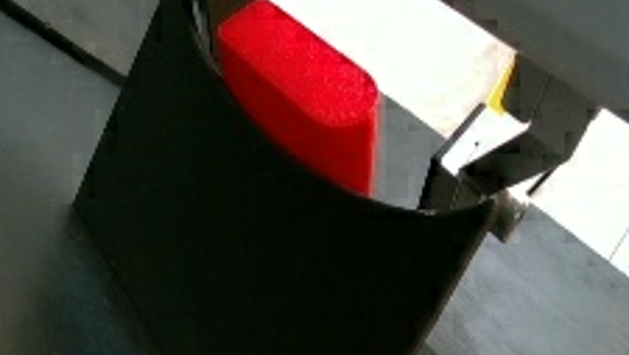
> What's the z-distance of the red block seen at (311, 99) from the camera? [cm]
11.1 cm
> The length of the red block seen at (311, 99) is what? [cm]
5.3 cm
